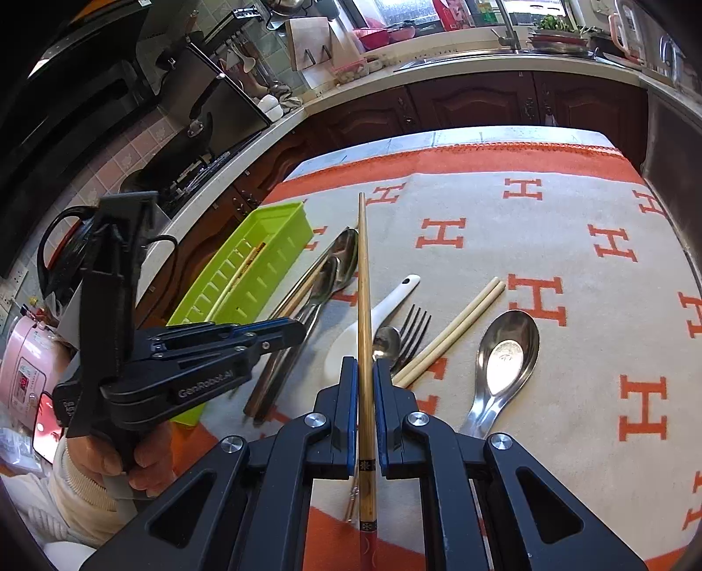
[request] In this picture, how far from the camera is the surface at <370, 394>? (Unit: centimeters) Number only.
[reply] 11.0
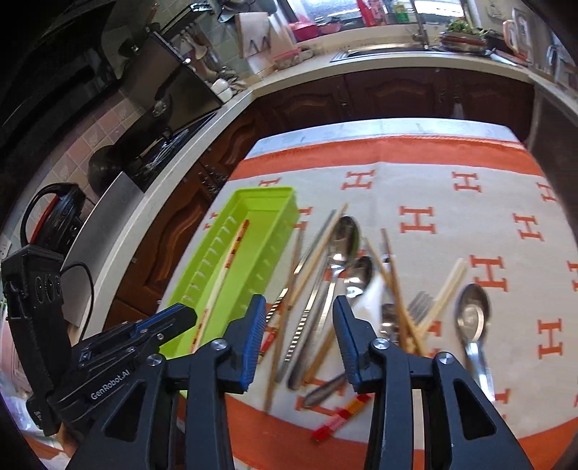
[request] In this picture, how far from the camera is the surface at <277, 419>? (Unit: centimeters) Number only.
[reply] 17.9
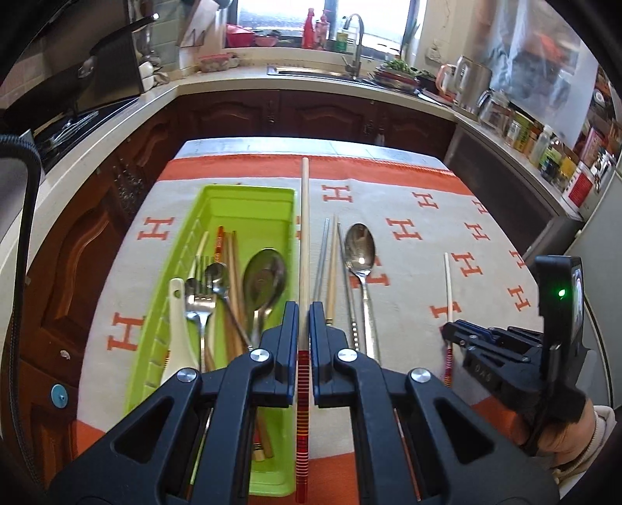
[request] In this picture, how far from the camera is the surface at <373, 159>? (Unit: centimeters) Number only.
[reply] 48.9
